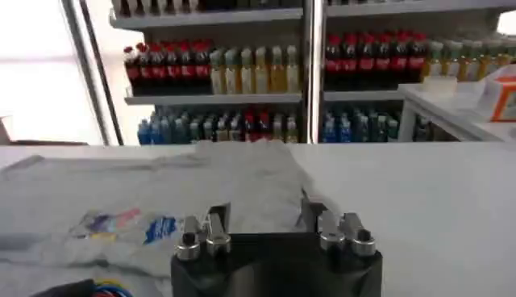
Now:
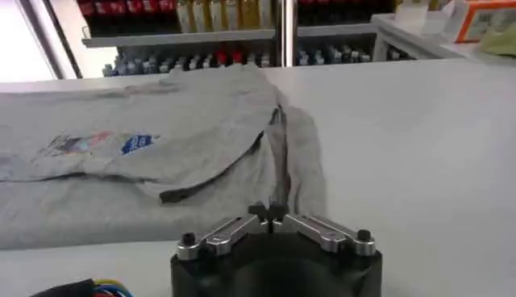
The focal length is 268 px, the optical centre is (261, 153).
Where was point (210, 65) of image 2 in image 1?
[238, 125]
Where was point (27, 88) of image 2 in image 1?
[67, 153]
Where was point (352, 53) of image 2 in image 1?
[379, 118]
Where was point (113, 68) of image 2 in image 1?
[148, 123]
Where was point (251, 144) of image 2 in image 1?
hidden
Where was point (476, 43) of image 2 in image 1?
[512, 123]
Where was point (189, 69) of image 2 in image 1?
[217, 129]
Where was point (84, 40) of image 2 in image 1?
[126, 98]
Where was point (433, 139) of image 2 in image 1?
[476, 251]
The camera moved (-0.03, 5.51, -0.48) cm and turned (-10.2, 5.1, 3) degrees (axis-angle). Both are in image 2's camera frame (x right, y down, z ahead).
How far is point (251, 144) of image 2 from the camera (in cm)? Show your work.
Same point in image 1: hidden, so can't triangulate
Depth ≈ 29.0 cm
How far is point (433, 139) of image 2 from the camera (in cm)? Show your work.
Same point in image 1: (476, 251)
Lens distortion: small
Corrected for the turn = (476, 251) rotated by (10.2, -5.1, -3) degrees = (435, 186)
Parallax in y = 186 - 139 = 47 px
Pixels from centre = 186 - 153 = 33 px
Depth = (focal length × move down - pixels from centre × move ahead) / parallax = (268 × 5.51 - 33 × (-0.48)) / 47 = (1476.68 - (-15.84)) / 47 = 1492.52 / 47 = 31.8 cm
